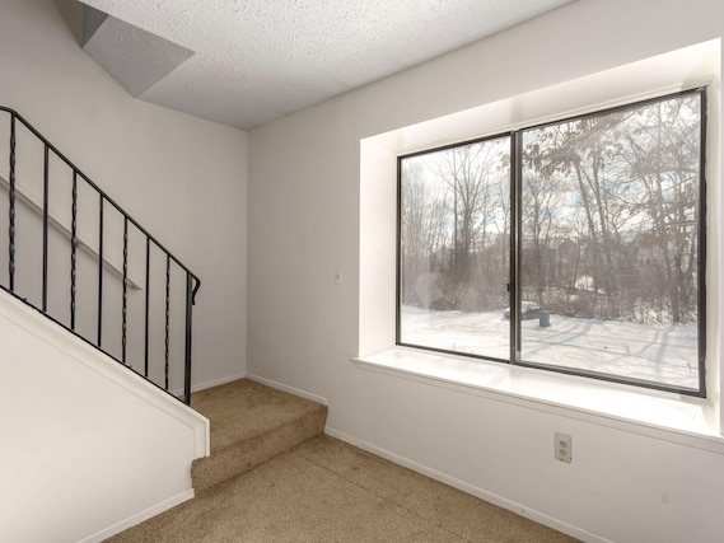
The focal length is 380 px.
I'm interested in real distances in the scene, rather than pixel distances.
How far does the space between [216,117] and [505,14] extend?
241 centimetres

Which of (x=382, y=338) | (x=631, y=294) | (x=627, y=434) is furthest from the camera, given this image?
(x=382, y=338)

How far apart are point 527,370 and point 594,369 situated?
1.21 feet

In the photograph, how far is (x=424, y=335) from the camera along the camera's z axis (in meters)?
2.87

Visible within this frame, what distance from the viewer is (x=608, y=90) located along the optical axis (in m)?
1.89

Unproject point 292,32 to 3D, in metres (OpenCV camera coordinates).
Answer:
(-0.37, -1.29, 2.06)

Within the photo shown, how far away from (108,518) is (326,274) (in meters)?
1.84

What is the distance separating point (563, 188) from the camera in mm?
2190

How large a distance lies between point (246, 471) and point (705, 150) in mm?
3065

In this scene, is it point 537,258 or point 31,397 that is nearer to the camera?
point 31,397

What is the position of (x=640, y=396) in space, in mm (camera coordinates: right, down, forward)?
(1436, 641, 1884)

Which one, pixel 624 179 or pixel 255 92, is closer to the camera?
pixel 624 179

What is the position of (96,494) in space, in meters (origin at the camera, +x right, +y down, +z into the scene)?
(-1.25, 1.05, 1.83)

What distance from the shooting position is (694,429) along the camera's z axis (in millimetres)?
1498

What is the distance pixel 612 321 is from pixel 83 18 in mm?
3882

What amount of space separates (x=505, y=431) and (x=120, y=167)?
10.4 feet

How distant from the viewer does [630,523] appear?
1.63 meters

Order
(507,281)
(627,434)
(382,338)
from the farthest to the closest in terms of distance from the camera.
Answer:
(382,338), (507,281), (627,434)

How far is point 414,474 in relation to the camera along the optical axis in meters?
2.32

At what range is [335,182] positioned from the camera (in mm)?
2864

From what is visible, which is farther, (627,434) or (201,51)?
(201,51)

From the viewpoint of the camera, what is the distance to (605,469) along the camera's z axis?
170 cm

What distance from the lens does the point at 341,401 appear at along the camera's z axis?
281 centimetres
